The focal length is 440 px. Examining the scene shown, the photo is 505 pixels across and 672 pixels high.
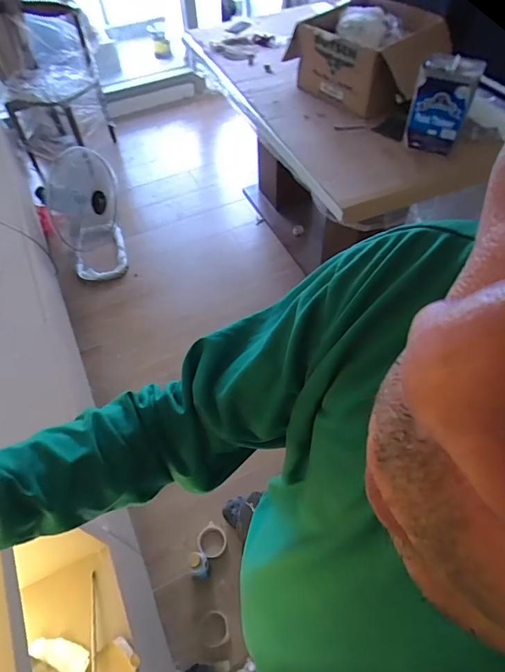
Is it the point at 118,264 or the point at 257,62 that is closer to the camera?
the point at 257,62

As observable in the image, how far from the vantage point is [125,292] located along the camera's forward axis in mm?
2087

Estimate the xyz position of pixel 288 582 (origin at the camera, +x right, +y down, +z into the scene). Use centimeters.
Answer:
(3.0, 20.3, 36.0)

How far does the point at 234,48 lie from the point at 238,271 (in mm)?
951

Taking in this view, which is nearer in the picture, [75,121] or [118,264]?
[118,264]

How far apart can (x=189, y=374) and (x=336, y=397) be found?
0.138 meters

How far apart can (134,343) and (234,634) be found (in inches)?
46.96

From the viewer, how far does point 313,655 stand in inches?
13.49

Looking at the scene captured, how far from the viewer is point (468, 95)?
48.93 inches

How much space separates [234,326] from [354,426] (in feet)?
0.505

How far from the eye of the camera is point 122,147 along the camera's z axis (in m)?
2.626

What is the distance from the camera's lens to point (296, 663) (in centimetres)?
37.0

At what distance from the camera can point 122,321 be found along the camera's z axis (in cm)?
201.2

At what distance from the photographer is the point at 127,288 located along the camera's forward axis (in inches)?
82.66

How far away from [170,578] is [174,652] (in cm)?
20.1

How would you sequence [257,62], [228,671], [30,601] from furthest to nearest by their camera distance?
1. [257,62]
2. [228,671]
3. [30,601]

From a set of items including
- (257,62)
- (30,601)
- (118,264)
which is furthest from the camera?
(118,264)

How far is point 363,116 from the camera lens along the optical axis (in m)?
1.576

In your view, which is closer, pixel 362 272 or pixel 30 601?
pixel 362 272

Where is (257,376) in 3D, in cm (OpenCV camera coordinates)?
(0.4, 3.1, 33.5)

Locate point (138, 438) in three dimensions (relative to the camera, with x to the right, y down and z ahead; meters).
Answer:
(-0.094, 0.085, 0.364)

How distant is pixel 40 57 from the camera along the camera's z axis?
7.633 feet

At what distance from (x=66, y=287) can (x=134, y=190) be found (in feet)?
2.854
